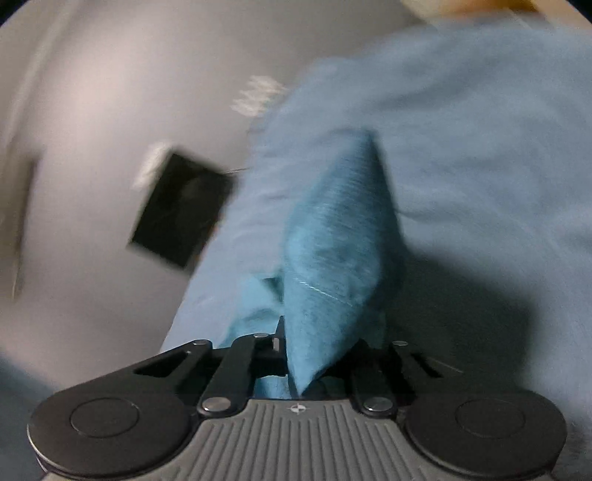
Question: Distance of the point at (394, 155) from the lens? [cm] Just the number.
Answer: 28.9

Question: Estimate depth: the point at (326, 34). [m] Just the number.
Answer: 1.492

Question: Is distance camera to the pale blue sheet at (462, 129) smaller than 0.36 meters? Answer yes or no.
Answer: yes

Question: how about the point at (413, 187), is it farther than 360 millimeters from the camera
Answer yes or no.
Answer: no

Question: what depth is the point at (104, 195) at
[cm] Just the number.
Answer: 164.6

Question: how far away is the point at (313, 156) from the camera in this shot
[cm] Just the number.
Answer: 49.0

